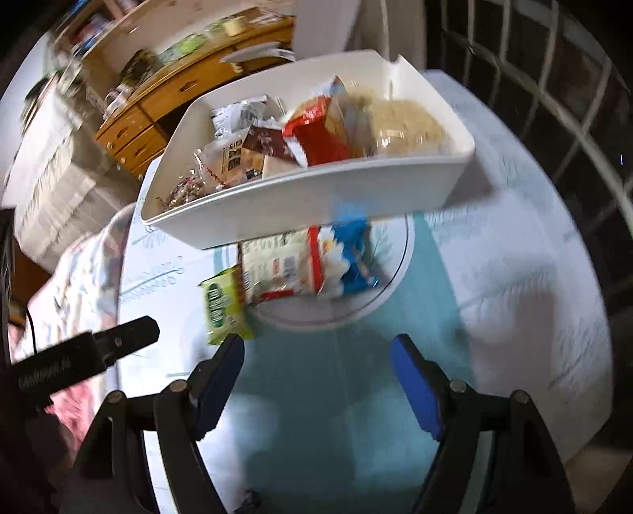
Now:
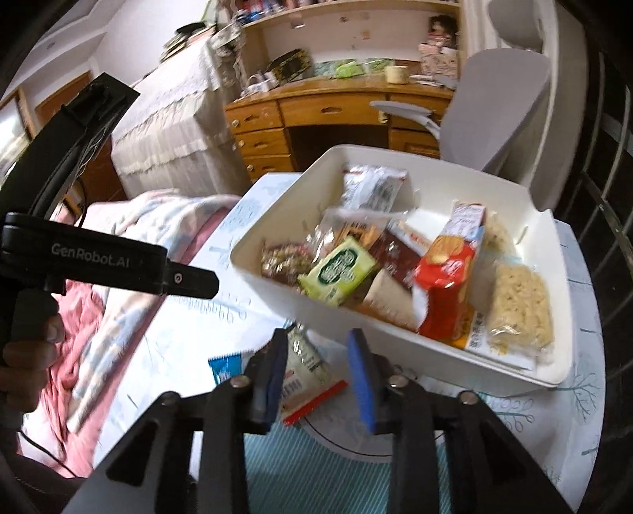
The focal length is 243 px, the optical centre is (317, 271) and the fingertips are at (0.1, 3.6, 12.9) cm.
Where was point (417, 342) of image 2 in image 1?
[308, 175]
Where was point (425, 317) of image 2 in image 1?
[307, 156]
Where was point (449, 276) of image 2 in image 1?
[310, 117]
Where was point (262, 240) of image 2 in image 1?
[158, 199]
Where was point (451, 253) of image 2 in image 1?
[309, 107]
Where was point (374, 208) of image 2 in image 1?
[244, 127]
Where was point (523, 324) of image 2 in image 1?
[406, 130]
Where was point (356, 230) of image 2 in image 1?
[235, 148]
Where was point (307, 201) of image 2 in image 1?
[186, 152]
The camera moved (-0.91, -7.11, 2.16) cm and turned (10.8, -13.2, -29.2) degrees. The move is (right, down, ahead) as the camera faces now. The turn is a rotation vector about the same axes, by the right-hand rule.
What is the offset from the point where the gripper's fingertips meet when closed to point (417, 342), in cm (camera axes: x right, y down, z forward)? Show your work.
Match in image 1: (308, 175)
Lens distortion: too large to triangulate
Depth by eye: about 14.9 cm
Right of the camera: about 6.7 cm
Down from the camera: about 4.8 cm
Offset = (right, down, depth) - fingertips = (6.7, 4.8, 14.9) - (0.1, 3.6, 12.9) = (6.6, 1.2, 2.0) cm
Would closing now pinch that exact spot? no
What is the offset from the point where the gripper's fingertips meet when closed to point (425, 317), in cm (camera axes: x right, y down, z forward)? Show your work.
Match in image 1: (307, 156)
Lens distortion: too large to triangulate
Depth by eye: about 16.9 cm
Right of the camera: about 8.2 cm
Down from the camera: about 3.5 cm
Offset = (right, down, depth) - fingertips = (8.2, 3.5, 16.9) - (0.1, 3.6, 12.9) = (8.1, -0.1, 4.0) cm
Would closing now pinch that exact spot? no
